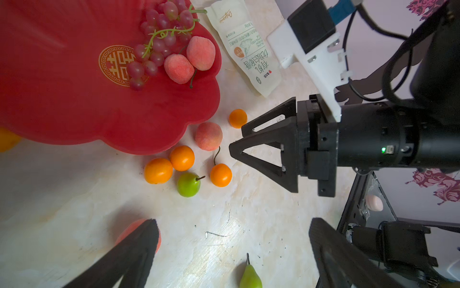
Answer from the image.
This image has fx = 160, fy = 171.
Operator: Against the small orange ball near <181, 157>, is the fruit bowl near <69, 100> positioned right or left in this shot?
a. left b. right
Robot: a
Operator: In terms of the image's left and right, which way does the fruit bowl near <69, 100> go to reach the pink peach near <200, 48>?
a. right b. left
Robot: a
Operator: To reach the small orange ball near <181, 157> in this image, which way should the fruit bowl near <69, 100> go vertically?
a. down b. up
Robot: a
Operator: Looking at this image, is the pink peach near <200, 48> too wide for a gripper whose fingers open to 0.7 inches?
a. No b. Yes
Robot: b
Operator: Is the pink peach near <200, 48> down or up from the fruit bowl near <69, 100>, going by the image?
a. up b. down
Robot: a
